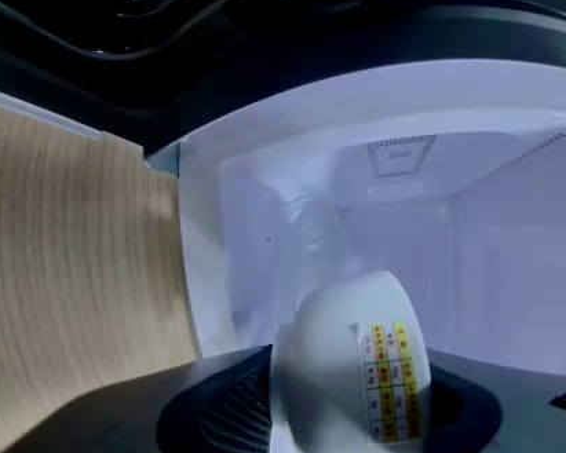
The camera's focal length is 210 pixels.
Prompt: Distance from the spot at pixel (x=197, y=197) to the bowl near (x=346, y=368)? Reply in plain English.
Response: Looks like 98 millimeters.

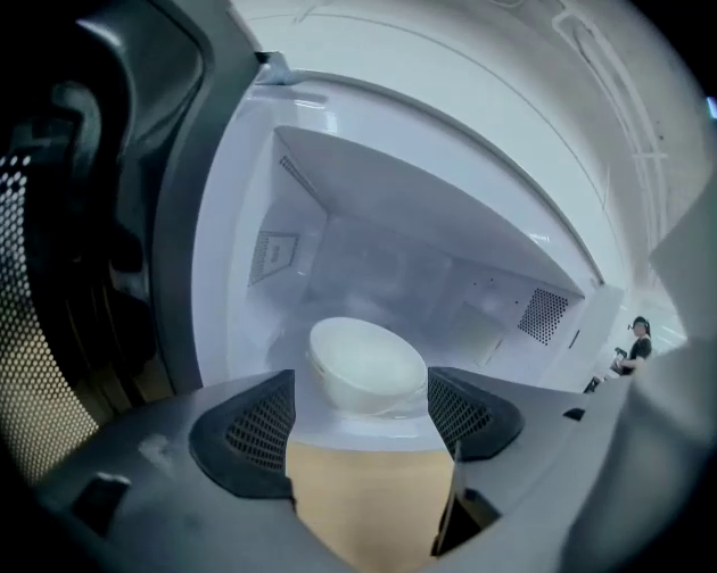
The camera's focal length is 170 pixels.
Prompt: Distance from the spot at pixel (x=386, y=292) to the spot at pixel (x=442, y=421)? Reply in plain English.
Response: Looks like 277 millimeters.

